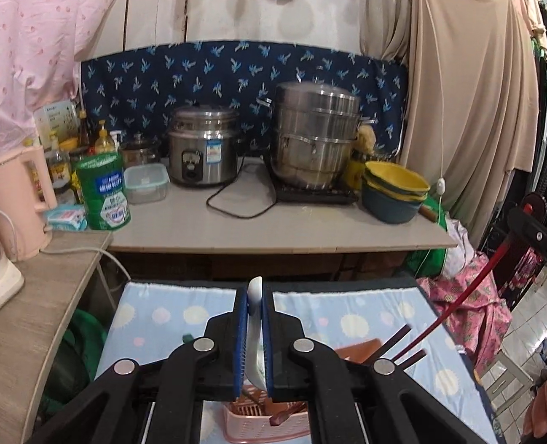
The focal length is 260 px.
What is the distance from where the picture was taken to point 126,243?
0.55 m

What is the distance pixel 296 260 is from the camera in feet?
2.47

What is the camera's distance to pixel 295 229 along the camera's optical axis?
690 mm

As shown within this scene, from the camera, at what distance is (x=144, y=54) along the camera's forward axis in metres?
0.78

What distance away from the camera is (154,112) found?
3.078ft

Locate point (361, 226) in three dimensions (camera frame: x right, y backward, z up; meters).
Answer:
(0.266, -0.750, -0.012)

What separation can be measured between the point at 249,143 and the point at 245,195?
0.37 metres

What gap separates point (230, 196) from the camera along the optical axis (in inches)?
31.81

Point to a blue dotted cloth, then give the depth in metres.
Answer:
(169,320), 0.406 metres

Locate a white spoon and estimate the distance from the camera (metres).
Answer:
[254,333], 0.117 metres

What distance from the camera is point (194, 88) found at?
90.0 cm

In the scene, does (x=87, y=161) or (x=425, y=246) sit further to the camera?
(x=425, y=246)

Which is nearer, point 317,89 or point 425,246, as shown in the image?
point 317,89

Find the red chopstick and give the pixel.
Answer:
(462,297)

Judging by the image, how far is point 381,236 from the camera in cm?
71.6

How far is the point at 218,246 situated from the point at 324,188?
1.338 ft

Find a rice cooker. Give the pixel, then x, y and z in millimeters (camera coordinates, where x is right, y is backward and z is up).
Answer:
(203, 152), at (-214, -761, 218)

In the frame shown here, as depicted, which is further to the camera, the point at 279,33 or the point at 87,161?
the point at 279,33

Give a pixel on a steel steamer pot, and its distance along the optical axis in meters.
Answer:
(317, 135), 0.711 meters

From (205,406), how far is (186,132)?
725mm

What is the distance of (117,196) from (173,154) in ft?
0.91

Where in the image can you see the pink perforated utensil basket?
[266, 427]

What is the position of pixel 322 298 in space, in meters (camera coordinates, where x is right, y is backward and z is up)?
(0.103, -0.512, -0.157)
